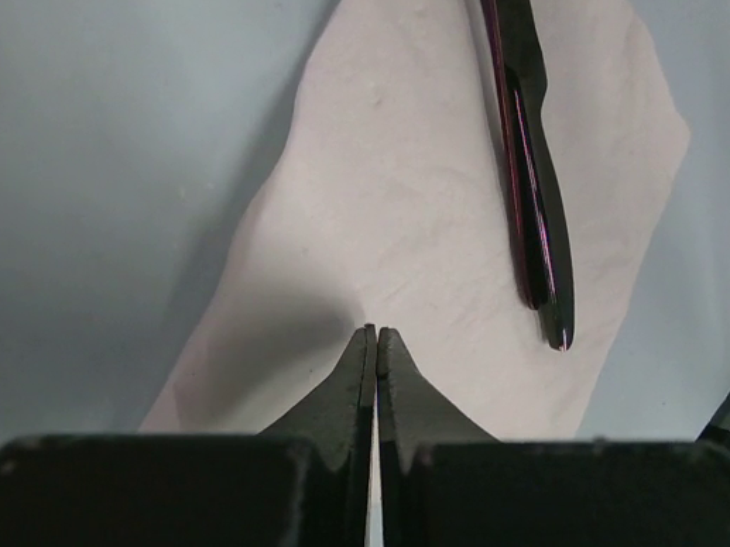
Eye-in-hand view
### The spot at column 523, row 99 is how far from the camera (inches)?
approx. 7.0 in

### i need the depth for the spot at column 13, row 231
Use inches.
approx. 4.1 in

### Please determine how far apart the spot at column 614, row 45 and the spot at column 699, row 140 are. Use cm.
approx. 10.3 cm

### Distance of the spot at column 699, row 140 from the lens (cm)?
approx. 27.7 cm

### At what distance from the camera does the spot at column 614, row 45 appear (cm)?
approx. 21.0 cm

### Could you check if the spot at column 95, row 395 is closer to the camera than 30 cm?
yes

